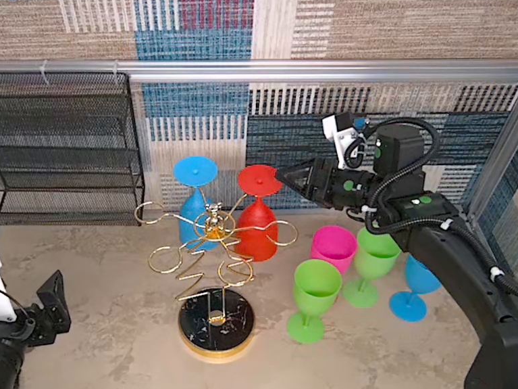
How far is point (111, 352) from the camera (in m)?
1.000
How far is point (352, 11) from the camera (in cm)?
89.7
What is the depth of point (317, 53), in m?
0.966
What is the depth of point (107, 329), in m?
1.033
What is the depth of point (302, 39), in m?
0.940
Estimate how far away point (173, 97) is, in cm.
103.2
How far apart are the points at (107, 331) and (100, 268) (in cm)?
16.9
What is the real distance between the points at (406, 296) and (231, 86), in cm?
55.4
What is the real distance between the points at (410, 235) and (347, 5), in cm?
46.5
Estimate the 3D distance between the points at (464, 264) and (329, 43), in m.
0.541
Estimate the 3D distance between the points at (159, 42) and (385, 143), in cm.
47.2
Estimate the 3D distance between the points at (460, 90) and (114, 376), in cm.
88.6
